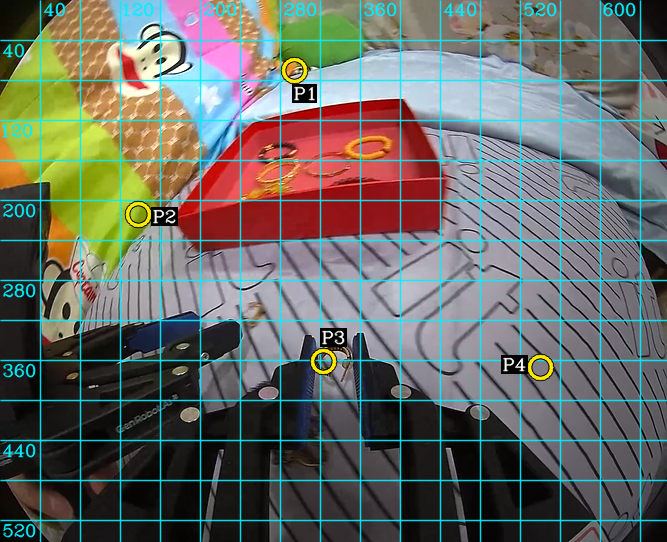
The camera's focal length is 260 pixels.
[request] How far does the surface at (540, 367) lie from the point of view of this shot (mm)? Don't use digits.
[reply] one hundred seventeen millimetres
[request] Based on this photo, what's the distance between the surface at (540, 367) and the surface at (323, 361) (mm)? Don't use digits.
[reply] one hundred forty millimetres
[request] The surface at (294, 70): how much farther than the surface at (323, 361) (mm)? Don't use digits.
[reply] five hundred thirteen millimetres
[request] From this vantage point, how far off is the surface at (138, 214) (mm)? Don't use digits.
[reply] three hundred four millimetres
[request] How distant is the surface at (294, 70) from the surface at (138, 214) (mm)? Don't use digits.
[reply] seven hundred thirty-seven millimetres
